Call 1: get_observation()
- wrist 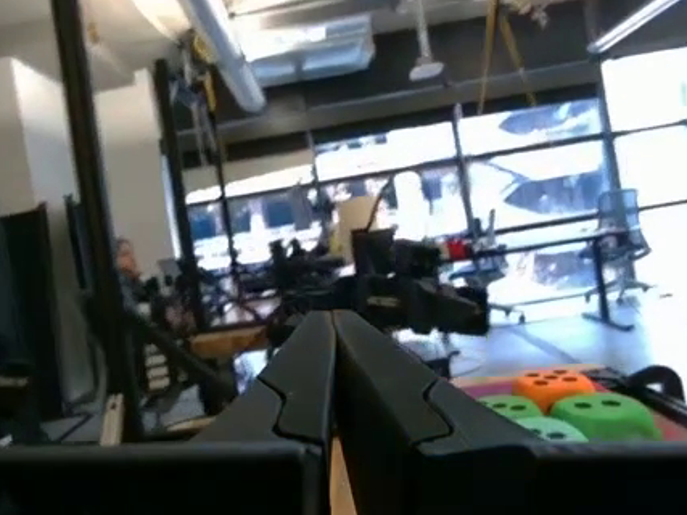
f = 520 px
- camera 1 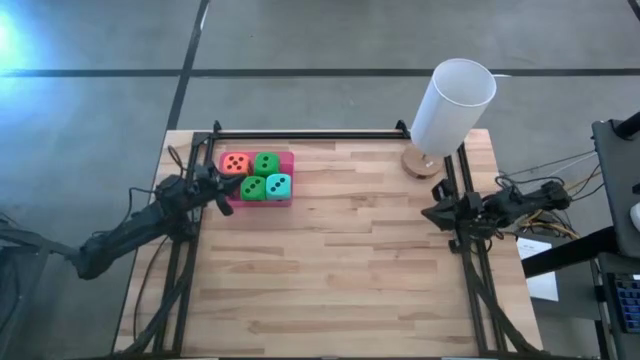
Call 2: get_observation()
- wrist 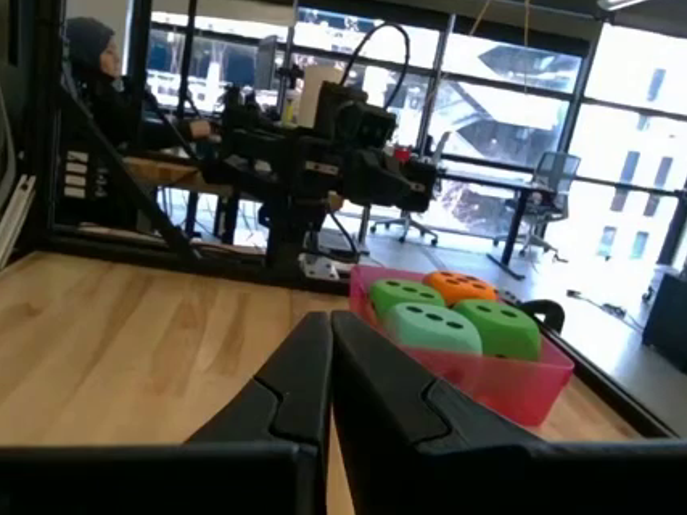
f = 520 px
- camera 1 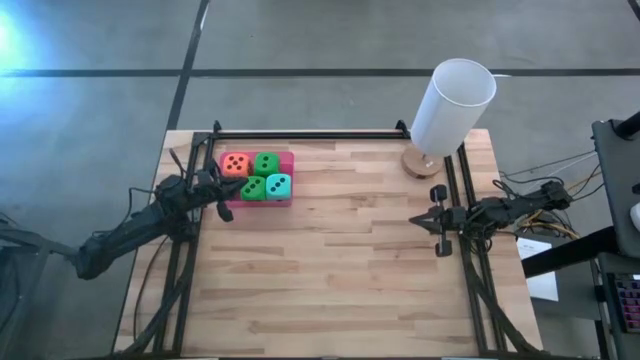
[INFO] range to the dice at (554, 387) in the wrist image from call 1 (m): 0.62
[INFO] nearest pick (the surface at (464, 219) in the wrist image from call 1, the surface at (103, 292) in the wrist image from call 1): surface at (103, 292) in the wrist image from call 1
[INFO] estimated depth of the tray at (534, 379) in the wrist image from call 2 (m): 0.50
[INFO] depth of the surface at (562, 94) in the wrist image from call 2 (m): 4.94
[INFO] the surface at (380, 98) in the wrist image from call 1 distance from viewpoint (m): 4.97
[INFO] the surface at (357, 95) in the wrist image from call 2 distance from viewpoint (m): 0.66
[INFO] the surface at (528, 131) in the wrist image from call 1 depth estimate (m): 5.01
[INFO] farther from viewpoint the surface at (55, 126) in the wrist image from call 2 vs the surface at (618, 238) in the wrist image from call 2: surface at (618, 238) in the wrist image from call 2
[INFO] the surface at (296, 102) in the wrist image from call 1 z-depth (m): 4.96
